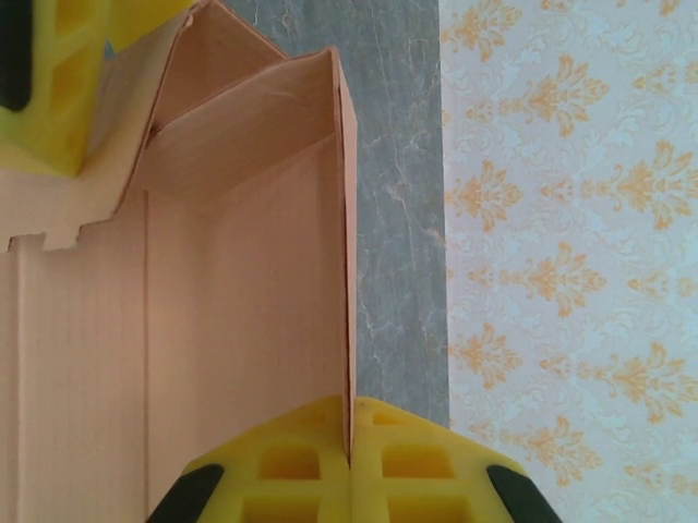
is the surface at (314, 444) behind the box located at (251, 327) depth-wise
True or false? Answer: false
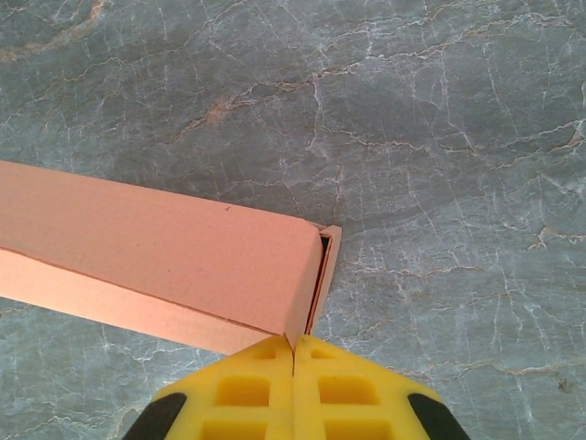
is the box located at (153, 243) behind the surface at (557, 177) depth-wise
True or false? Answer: false
